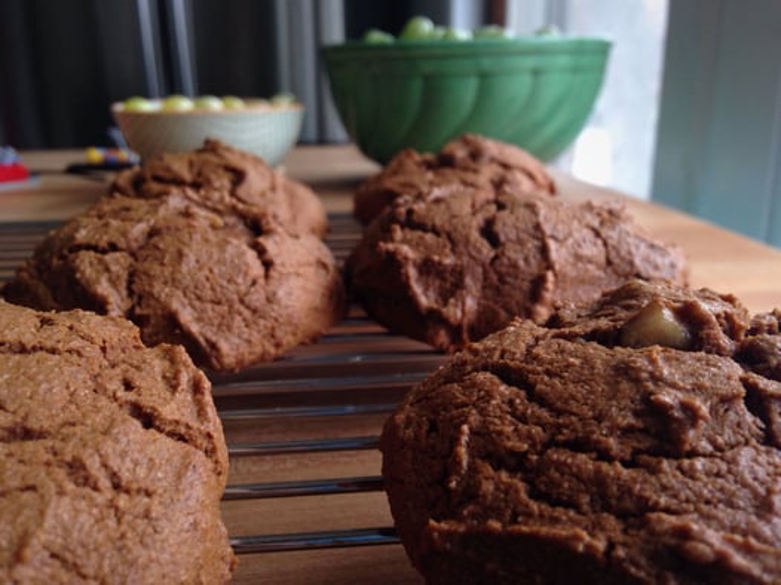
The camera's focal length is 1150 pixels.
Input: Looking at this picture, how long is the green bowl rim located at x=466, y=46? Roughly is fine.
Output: approx. 225 millimetres
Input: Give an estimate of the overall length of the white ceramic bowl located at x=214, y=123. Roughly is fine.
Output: approx. 145 millimetres
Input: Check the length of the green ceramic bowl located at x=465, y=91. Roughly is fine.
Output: approx. 210 millimetres
